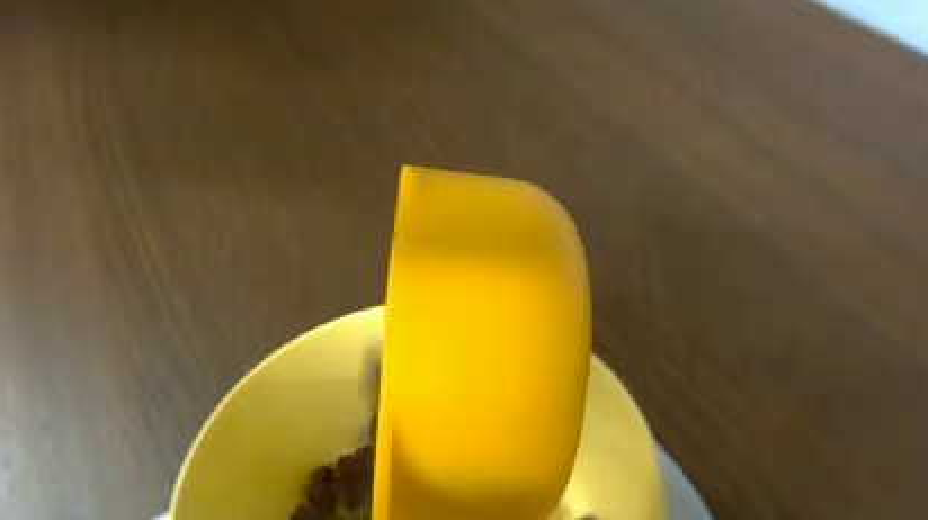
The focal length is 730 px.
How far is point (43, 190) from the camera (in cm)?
44.3
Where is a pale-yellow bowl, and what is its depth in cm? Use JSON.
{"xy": [291, 417], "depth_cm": 21.7}
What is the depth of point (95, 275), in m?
0.382
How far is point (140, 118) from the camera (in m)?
0.476
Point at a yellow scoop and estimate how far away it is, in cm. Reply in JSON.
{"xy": [487, 302], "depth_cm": 9.8}
